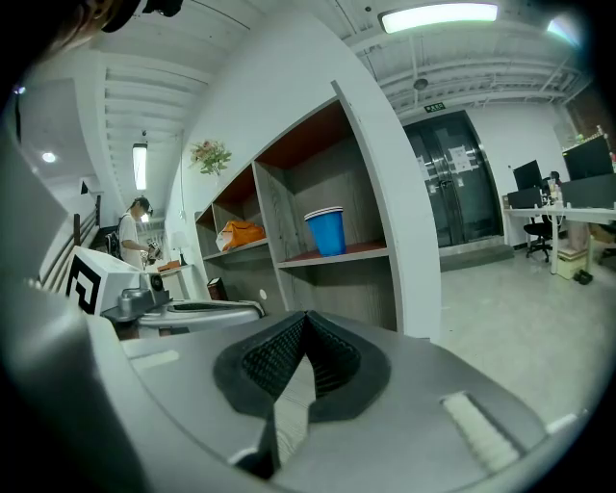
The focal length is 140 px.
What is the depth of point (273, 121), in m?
0.429
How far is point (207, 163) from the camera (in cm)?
51.5
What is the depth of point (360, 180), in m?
0.323
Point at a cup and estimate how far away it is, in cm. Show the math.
Position in the image: (327, 231)
Edges: (322, 209), (330, 255)
Size in the image = √((330 − 322)² + (255 − 209)²) = 47 px
Physical size ≈ 8.3 cm
Depth = focal length × physical size ÷ size in the image = 140 × 8.3 ÷ 47 = 24.7 cm
